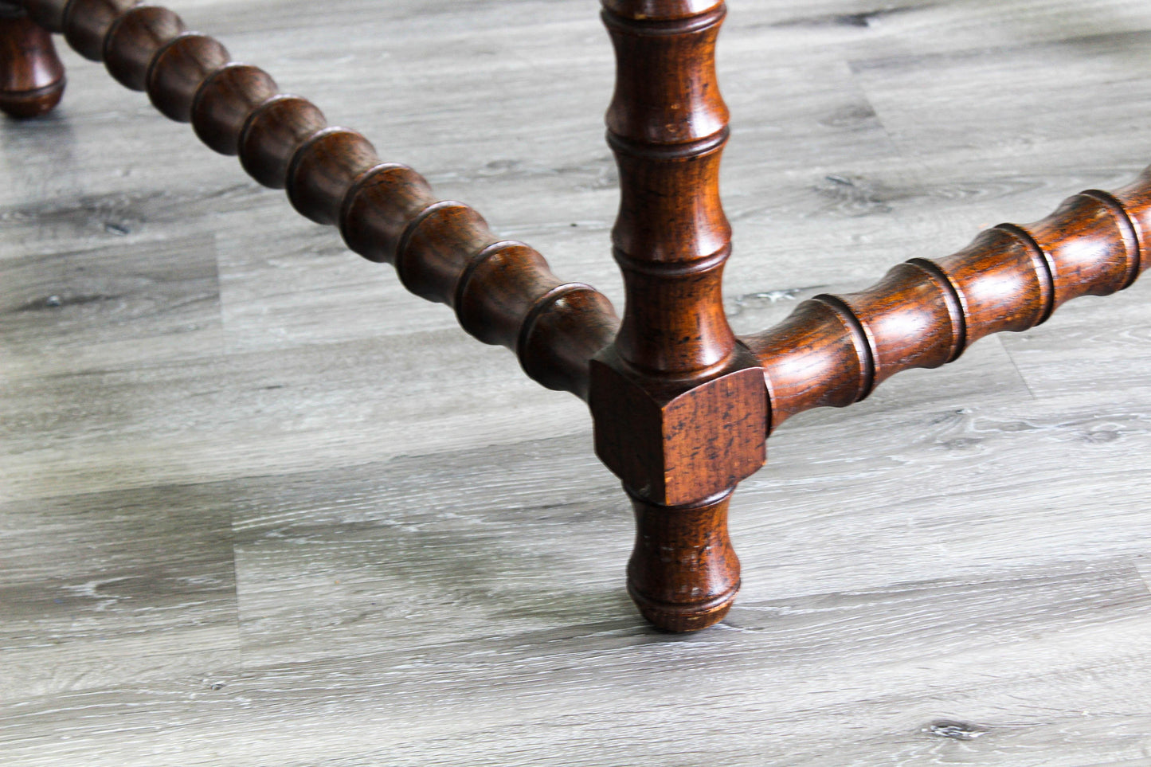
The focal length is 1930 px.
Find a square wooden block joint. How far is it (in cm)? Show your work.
Location: (679, 428)
Edges: (594, 420), (765, 432)
Apparent span = sqrt((765 - 594)^2 + (432 - 420)^2) = 171 px
True span: about 6.1 cm
Distance from the camera = focal length * true span / apparent span = 1930 * 6.1 / 171 = 68.8 cm
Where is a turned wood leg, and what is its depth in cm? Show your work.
Location: (683, 563)
Edges: (683, 506), (684, 630)
Apparent span = sqrt((684 - 683)^2 + (630 - 506)^2) = 124 px
True span: about 4.7 cm
Distance from the camera = focal length * true span / apparent span = 1930 * 4.7 / 124 = 73.2 cm
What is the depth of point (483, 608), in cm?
76.2
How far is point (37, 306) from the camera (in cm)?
95.4
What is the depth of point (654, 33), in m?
0.616
